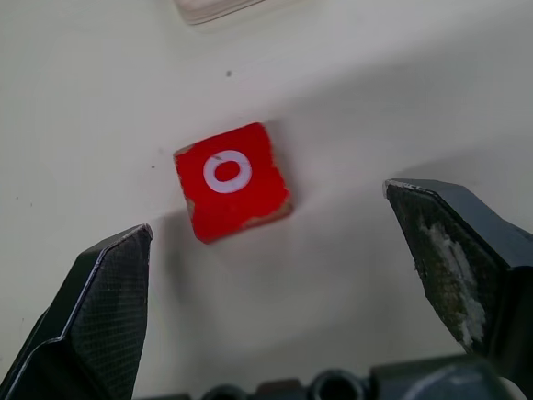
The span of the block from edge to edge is 3 centimeters.
